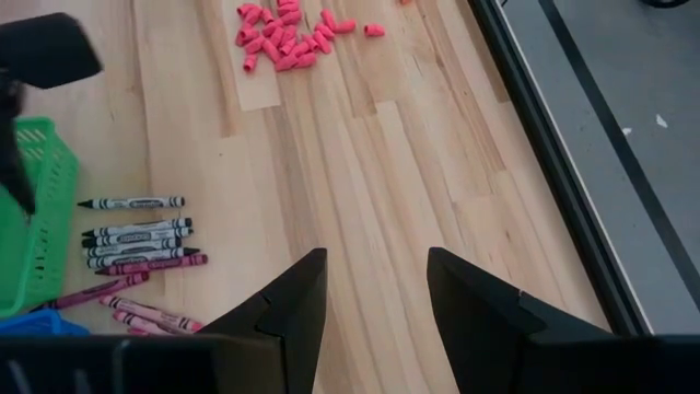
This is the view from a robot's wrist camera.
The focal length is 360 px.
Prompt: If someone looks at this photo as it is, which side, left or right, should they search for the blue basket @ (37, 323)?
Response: left

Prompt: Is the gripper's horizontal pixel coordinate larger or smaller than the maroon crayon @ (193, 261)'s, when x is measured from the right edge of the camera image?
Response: smaller

